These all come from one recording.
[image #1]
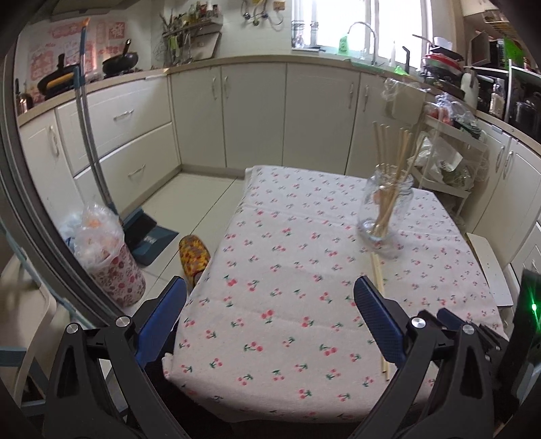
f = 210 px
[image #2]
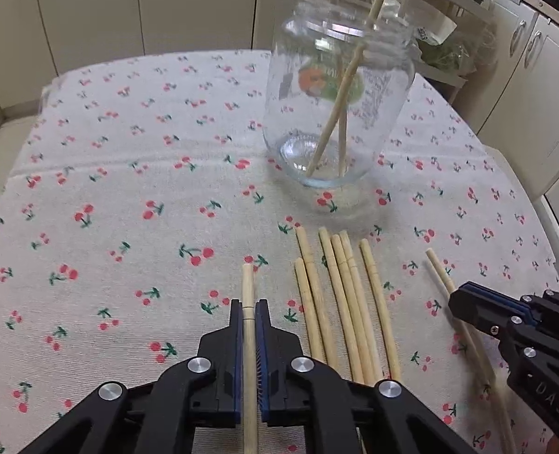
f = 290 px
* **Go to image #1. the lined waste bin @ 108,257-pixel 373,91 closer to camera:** the lined waste bin @ 108,257
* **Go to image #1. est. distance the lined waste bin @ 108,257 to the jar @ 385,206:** 0.706 metres
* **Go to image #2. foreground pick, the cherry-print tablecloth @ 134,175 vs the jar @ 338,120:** the jar
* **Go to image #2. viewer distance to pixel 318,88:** 0.133 metres
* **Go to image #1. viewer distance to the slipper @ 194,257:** 0.689 metres
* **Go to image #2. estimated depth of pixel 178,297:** 0.137 metres
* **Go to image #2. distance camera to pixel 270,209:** 0.179 metres
